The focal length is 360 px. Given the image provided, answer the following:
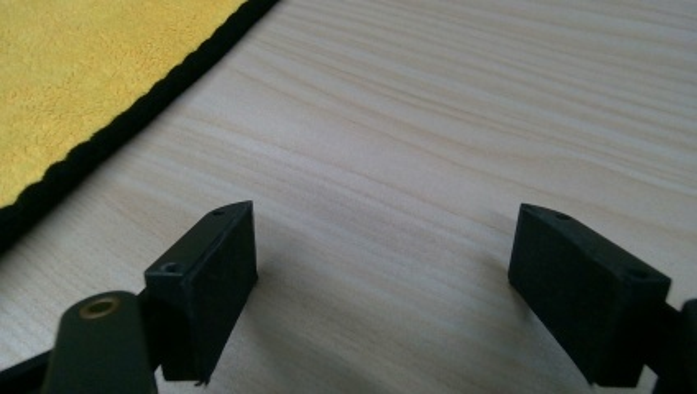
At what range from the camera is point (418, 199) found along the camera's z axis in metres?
0.116

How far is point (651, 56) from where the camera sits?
0.496 feet

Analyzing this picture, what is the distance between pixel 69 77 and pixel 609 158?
8.21 inches

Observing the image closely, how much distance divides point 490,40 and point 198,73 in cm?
12.7

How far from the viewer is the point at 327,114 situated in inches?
5.32

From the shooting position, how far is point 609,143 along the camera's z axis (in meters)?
0.128

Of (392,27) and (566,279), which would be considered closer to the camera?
(566,279)

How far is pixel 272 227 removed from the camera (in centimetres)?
11.1

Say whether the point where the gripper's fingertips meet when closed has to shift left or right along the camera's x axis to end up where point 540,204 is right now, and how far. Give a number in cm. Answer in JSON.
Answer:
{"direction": "right", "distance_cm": 5.4}

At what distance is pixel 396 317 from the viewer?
98 millimetres

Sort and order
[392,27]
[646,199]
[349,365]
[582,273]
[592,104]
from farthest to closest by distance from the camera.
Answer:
[392,27] → [592,104] → [646,199] → [349,365] → [582,273]

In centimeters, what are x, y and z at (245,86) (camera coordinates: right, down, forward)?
(-4.1, -4.4, 14.2)

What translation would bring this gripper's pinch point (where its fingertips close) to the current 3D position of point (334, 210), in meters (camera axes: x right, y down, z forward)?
(-0.013, -0.002, 0.002)

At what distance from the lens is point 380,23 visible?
0.534 ft

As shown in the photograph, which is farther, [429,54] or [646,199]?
[429,54]

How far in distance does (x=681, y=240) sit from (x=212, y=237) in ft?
0.442

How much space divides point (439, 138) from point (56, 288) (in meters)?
0.129

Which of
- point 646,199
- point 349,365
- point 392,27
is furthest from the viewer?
point 392,27

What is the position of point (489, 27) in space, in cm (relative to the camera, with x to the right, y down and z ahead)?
(6.4, -7.7, 16.2)

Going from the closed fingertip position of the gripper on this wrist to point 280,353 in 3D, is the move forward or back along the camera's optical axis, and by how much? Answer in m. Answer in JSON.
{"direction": "back", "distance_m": 0.019}

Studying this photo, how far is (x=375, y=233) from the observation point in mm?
110

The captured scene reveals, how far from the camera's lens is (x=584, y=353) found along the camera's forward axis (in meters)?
0.065

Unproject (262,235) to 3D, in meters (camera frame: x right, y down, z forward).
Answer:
(-0.026, 0.012, 0.110)

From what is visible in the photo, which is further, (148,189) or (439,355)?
(148,189)

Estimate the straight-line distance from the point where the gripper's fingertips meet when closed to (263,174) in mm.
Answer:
41

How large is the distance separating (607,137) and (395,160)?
79 millimetres

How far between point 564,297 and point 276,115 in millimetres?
107
